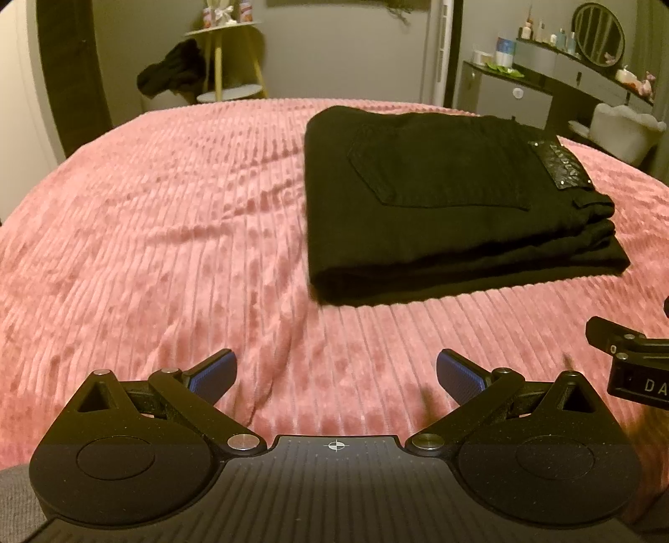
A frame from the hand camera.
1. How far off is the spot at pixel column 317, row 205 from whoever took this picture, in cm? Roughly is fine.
23 centimetres or so.
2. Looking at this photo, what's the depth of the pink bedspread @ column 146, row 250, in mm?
234 millimetres, roughly.
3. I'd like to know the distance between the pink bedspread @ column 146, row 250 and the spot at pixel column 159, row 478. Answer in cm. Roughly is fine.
I'd say 24 centimetres.
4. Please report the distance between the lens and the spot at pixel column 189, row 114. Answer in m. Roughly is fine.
The spot at pixel column 189, row 114 sits about 0.47 metres away.
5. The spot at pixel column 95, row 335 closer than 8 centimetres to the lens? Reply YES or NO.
NO
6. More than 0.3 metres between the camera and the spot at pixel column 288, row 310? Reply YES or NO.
NO
